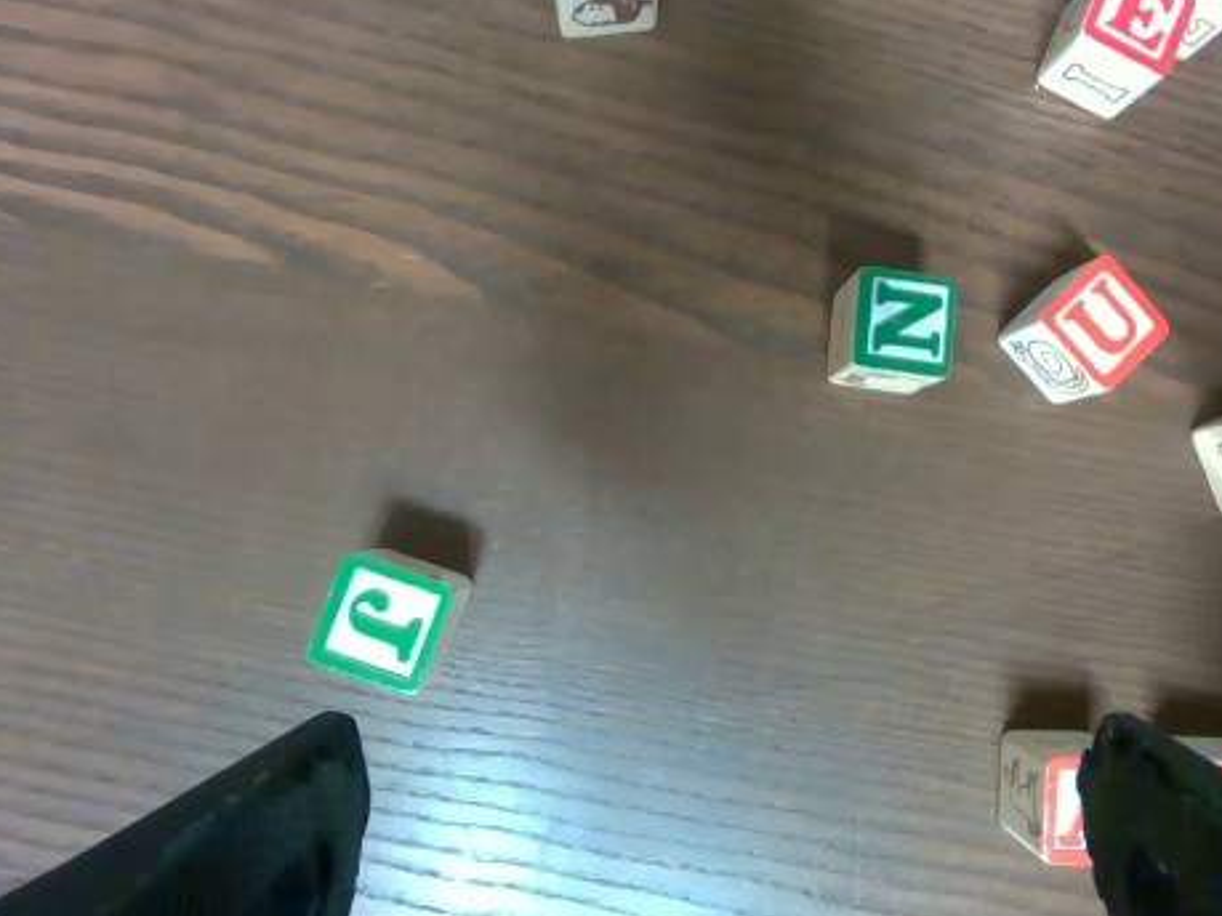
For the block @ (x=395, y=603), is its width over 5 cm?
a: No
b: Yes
a
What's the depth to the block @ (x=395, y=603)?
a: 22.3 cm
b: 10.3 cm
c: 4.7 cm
a
